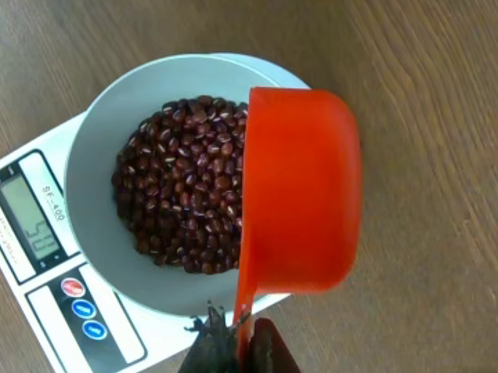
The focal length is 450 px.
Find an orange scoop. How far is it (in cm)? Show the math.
Position in the image: (300, 213)
Opposite edges: (296, 291), (308, 90)
Size in the image = √((308 − 296)² + (291 − 90)²) = 201 px
Actual size ≈ 4.7 cm
Distance = focal length × actual size / size in the image = 450 × 4.7 / 201 = 10.5 cm
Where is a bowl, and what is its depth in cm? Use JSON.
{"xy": [187, 75], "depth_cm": 22.0}
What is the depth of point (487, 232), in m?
0.29
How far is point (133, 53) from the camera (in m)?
0.29
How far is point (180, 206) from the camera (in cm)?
23.9
